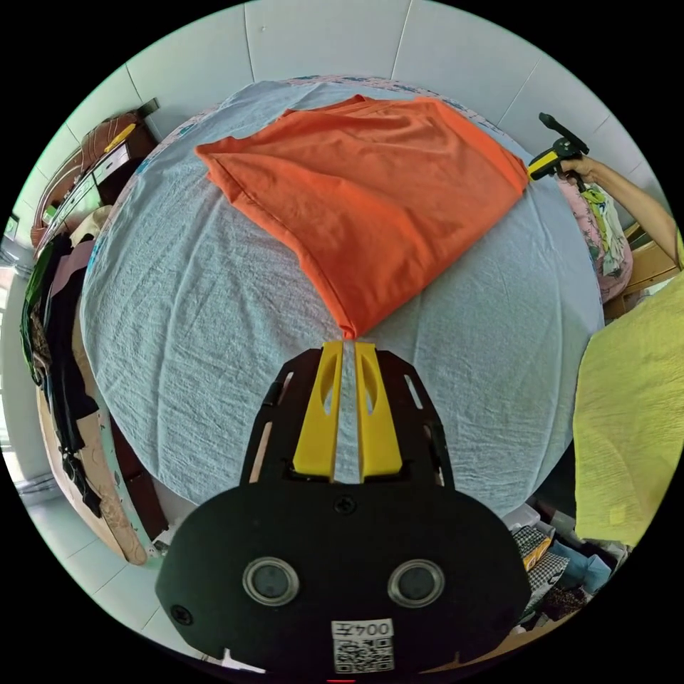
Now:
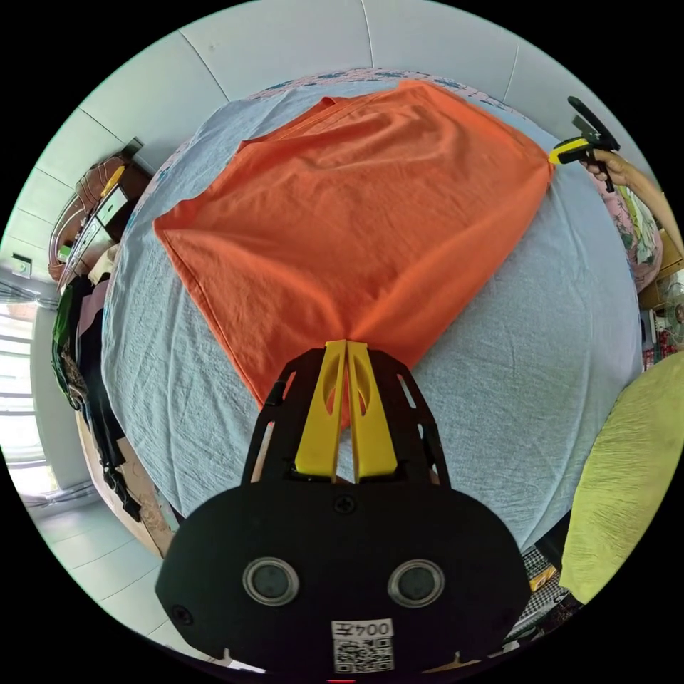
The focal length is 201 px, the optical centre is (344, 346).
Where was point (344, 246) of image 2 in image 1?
[385, 189]
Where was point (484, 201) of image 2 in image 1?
[477, 187]
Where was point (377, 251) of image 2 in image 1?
[409, 197]
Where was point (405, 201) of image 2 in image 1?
[425, 174]
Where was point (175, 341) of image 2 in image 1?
[199, 249]
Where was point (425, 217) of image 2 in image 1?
[439, 186]
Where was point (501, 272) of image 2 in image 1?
[489, 231]
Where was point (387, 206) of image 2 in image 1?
[413, 174]
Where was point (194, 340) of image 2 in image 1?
[226, 245]
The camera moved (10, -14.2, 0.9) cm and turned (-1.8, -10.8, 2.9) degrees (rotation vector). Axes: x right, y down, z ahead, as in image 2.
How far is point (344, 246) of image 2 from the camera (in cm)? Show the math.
In image 1: (385, 189)
Lens distortion: too large to triangulate
Depth ~ 23.0 cm
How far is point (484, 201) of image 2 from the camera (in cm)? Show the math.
In image 1: (477, 187)
Lens distortion: too large to triangulate
Depth ~ 21.2 cm
